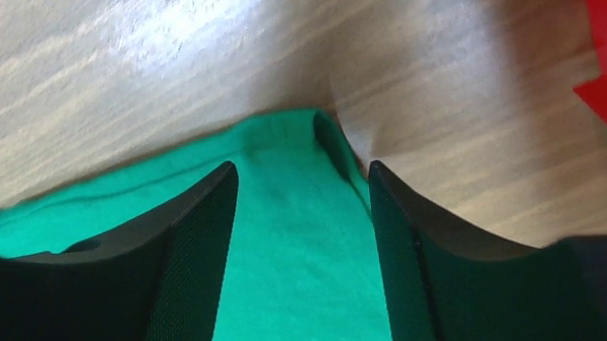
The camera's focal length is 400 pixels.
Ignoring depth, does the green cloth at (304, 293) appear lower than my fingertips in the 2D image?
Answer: Yes.
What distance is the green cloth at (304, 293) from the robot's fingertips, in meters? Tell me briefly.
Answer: From the fingertips, the distance to the green cloth at (304, 293) comes to 0.087 meters.
